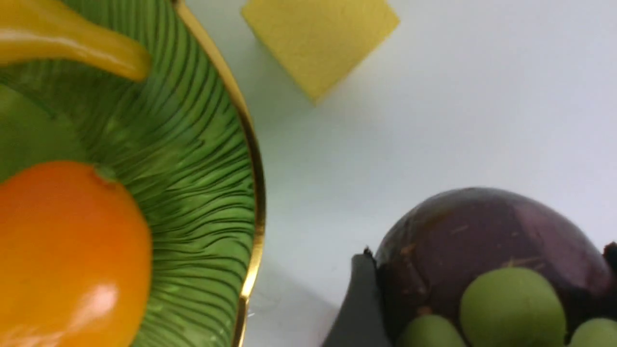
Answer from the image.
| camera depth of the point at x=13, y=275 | 13 centimeters |
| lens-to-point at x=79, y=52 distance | 15 centimeters |
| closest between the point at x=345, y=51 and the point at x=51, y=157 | the point at x=345, y=51 |
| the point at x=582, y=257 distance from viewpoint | 9 centimeters |
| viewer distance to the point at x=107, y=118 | 18 centimeters |
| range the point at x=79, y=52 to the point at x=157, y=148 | 4 centimeters |
